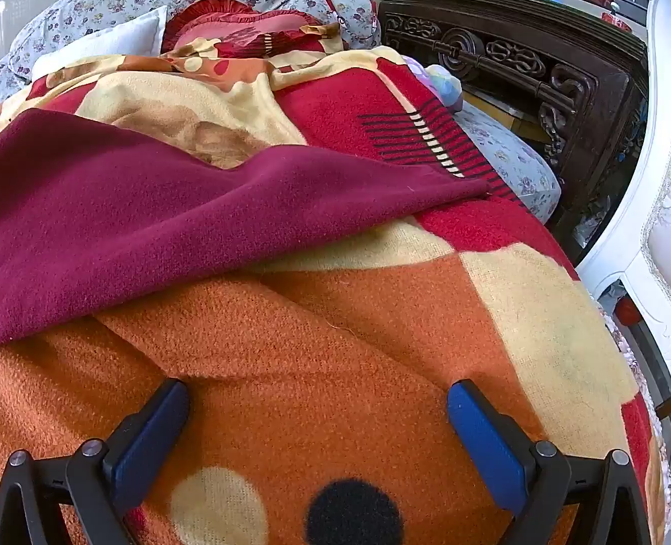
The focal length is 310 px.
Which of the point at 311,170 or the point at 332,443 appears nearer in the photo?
the point at 332,443

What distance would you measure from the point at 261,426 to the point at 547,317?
0.13 metres

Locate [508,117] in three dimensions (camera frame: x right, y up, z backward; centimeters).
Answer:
(47.1, 42.5, -67.1)

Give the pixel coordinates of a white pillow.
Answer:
[112, 42]

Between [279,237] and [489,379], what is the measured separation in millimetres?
98

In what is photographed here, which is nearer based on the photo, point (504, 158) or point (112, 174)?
point (112, 174)

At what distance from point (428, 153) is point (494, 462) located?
0.28m

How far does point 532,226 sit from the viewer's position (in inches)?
7.05

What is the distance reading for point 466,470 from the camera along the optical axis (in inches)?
3.07

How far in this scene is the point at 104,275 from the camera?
0.308 ft

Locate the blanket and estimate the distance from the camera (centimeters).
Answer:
(350, 347), 10.5 centimeters

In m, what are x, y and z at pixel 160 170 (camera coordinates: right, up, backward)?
(-0.090, 0.054, -0.137)

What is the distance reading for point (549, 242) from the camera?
0.583 ft

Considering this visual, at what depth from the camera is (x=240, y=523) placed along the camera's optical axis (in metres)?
0.07

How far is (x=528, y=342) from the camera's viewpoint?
10.8cm

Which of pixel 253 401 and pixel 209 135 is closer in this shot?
pixel 253 401

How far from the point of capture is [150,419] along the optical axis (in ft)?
0.23

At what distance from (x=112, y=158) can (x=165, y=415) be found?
0.14 metres

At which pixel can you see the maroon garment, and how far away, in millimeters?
(133,225), 116 millimeters

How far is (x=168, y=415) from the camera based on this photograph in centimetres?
7.7
